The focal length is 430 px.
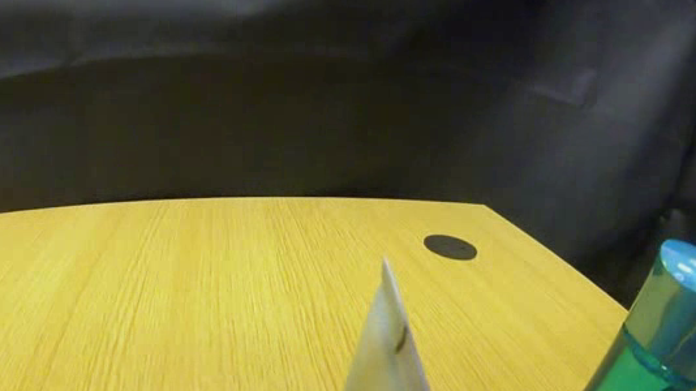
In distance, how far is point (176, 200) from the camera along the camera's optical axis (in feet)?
1.43

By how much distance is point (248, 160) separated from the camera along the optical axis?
45.5 centimetres

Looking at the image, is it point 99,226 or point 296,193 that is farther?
point 296,193

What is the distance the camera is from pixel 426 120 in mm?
490

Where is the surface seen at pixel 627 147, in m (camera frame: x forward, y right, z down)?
(0.572, 0.451, -0.125)

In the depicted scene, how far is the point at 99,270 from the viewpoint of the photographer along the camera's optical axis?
0.28 meters

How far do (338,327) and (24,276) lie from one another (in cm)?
26.1

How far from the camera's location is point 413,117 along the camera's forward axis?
1.592ft

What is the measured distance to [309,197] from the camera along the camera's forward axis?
493 millimetres

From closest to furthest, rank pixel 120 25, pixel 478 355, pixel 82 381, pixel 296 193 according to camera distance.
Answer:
pixel 82 381 < pixel 478 355 < pixel 120 25 < pixel 296 193

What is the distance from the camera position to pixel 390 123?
0.48m

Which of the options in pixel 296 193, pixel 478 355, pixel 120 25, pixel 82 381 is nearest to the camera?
pixel 82 381

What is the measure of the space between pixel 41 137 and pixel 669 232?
0.96 metres

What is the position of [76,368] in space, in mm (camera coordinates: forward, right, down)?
(180, -158, 100)

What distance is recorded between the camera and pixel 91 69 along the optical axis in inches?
14.03

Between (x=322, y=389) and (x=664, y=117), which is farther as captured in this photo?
(x=664, y=117)

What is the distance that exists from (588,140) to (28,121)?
72.4 centimetres

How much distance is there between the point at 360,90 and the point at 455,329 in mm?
313

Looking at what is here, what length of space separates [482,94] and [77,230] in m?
0.48

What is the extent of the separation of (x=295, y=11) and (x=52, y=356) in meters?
0.41

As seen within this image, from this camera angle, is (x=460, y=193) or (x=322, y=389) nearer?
(x=322, y=389)

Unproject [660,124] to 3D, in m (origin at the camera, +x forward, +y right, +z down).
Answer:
(0.569, 0.532, -0.190)

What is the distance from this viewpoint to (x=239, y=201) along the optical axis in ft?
1.47
